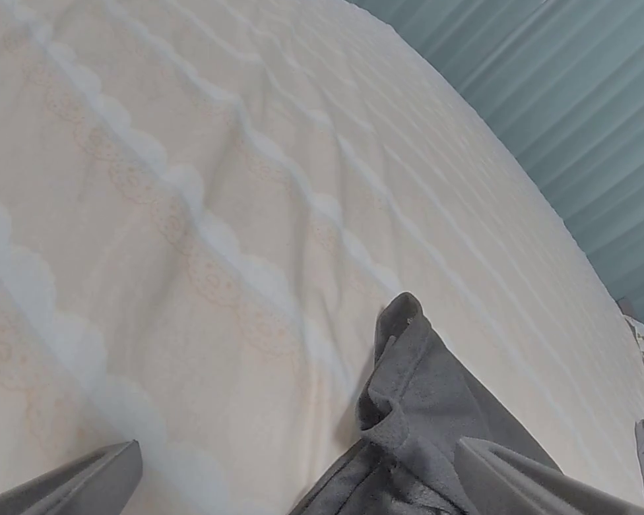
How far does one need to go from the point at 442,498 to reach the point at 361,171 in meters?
0.220

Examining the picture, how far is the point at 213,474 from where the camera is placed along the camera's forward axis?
0.308 feet

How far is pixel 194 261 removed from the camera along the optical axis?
13.3 centimetres

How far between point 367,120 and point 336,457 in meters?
0.309

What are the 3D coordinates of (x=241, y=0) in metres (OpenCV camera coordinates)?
(-0.089, -0.304, 0.343)

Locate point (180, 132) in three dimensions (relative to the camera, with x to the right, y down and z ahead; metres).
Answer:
(-0.072, -0.066, 0.164)

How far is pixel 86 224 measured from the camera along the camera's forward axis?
0.109m

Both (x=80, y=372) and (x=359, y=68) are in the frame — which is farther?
(x=359, y=68)

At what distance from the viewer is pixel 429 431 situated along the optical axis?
0.435 ft

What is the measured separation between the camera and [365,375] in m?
0.156

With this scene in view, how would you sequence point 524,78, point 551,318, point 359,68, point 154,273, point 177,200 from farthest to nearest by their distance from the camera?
point 524,78 > point 359,68 > point 551,318 > point 177,200 > point 154,273

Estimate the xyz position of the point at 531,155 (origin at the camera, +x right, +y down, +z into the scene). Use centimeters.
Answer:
(92.5, -45.4, 136.7)

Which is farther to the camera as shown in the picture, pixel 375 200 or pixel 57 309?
pixel 375 200

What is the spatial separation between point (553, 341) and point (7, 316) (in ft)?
1.537

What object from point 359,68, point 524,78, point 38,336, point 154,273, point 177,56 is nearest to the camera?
point 38,336

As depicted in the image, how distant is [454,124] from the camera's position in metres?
0.655

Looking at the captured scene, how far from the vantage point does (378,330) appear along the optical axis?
0.584ft

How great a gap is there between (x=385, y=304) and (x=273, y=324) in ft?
0.259

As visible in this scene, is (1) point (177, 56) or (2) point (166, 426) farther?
(1) point (177, 56)

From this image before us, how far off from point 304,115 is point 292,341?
0.604 feet

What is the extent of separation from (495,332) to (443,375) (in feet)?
0.461

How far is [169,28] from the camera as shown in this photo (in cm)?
22.0

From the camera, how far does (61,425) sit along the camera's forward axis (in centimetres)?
7.4
